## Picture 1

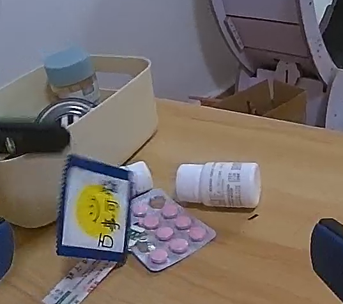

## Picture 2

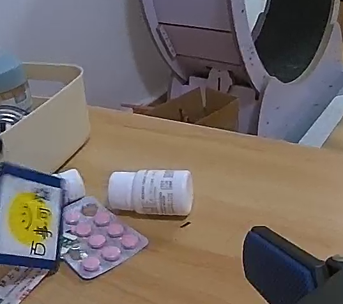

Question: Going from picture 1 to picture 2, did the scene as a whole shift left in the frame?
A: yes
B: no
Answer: A

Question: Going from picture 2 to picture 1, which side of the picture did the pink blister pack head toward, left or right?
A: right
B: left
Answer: A

